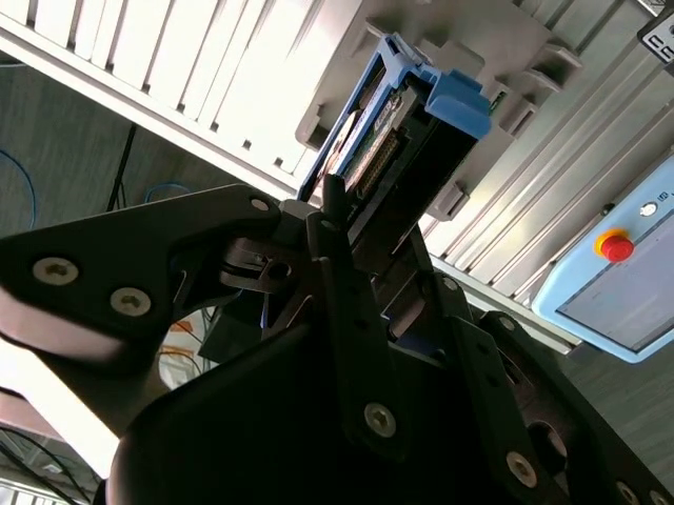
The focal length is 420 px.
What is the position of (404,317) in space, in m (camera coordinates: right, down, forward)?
(0.021, 0.020, 0.126)

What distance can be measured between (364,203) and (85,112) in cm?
144.1

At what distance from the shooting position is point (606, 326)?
545 mm

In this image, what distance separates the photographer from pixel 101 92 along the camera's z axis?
44.2cm

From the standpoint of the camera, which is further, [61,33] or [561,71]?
[61,33]

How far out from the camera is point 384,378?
7.6 centimetres

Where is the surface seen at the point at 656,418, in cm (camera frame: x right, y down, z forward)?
(152.9, 80.3, 196.9)

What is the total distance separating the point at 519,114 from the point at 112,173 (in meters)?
1.34

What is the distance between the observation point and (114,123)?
1.29 metres

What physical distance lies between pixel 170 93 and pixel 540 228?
45.5 centimetres

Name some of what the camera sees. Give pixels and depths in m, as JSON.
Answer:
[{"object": "red button", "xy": [616, 247], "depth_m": 0.446}, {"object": "disk", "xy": [395, 142], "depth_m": 0.128}]

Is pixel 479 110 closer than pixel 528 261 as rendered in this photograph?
Yes

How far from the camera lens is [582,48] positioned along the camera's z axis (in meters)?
0.40

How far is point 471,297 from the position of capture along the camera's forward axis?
22.19 inches

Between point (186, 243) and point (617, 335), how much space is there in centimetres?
63.2

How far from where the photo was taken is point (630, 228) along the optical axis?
45.4 cm

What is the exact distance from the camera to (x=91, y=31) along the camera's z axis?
412 millimetres

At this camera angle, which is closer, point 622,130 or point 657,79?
point 657,79
